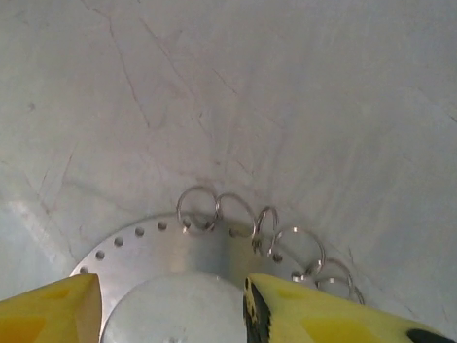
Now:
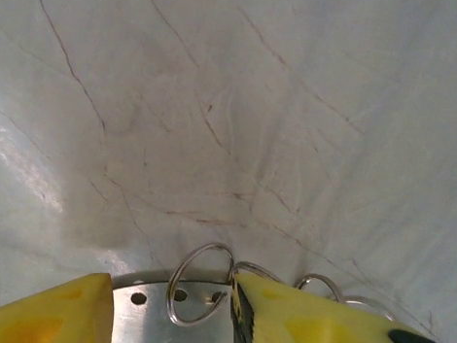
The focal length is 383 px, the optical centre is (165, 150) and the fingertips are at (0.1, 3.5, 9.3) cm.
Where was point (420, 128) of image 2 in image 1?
[312, 125]
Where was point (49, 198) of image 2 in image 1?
[117, 164]
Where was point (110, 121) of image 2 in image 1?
[151, 122]
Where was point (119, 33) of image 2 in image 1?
[157, 81]
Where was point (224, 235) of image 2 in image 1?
[211, 187]
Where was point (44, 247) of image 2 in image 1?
[111, 194]
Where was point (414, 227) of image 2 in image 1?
[323, 184]
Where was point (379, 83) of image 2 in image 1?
[285, 101]
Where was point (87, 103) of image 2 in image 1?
[140, 113]
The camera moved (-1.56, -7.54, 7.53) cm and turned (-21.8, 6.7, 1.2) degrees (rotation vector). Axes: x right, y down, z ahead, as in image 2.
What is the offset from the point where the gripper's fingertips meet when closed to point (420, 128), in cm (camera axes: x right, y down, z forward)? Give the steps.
In image 1: (312, 125)
Lens distortion: small
Without the rotation = (312, 125) rotated by (21.8, -6.7, -1.2) degrees = (272, -32)
Disparity in y = -32 - 128 = -160 px
Pixels from centre = -32 - 150 = -182 px
Depth = (focal length * move down - pixels from centre * move ahead) / disparity = (383 * (-7.54) - (-182) * 7.53) / (-160) = (-2887.82 - (-1370.46)) / (-160) = -1517.36 / (-160) = 9.5 cm
Right of the camera = (x - centre x) * depth / focal length = (420 - 165) * 9.5 / 383 = 6.3 cm
Down from the camera = (y - centre y) * depth / focal length = (128 - 150) * 9.5 / 383 = -0.5 cm
From the fingertips = (right, down, depth) - fingertips = (6.3, -0.5, 9.5) - (0.1, 3.5, 9.3) = (6.2, -4.0, 0.2) cm
Between the fingers? no
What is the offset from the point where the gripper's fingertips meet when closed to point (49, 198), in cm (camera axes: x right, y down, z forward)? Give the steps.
In image 1: (117, 164)
Lens distortion: small
Without the rotation = (117, 164) rotated by (21.8, -6.7, -1.2) degrees = (64, 13)
Disparity in y = 13 - 198 = -185 px
Pixels from centre = 13 - 150 = -137 px
Depth = (focal length * move down - pixels from centre * move ahead) / disparity = (383 * (-7.54) - (-137) * 7.53) / (-185) = (-2887.82 - (-1031.61)) / (-185) = -1856.21 / (-185) = 10.0 cm
Right of the camera = (x - centre x) * depth / focal length = (49 - 165) * 10.0 / 383 = -3.0 cm
Down from the camera = (y - centre y) * depth / focal length = (198 - 150) * 10.0 / 383 = 1.3 cm
From the fingertips = (right, down, depth) - fingertips = (-3.0, 1.3, 10.0) - (0.1, 3.5, 9.3) = (-3.1, -2.2, 0.7) cm
Between the fingers? no
